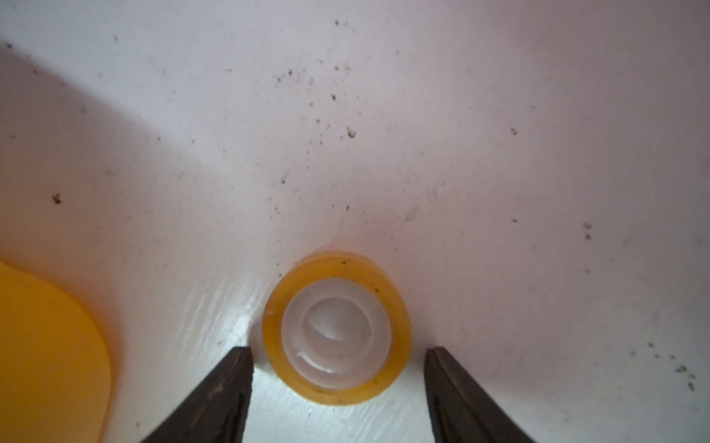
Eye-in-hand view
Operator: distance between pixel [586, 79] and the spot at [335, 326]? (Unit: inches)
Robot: Approx. 4.6 inches
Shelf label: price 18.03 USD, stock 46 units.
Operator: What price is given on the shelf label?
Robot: The price on the shelf label is 18.03 USD.
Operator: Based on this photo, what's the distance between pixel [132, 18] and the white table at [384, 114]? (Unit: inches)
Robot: Approx. 3.4 inches
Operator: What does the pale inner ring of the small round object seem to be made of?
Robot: It seems to be made of translucent plastic.
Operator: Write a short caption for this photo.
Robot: Gripper fingertips beside a small round object
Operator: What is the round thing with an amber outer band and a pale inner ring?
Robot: It is a small ring-shaped object that looks like a little roll of tape.
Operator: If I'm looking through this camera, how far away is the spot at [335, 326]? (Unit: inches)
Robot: Approx. 3.8 inches
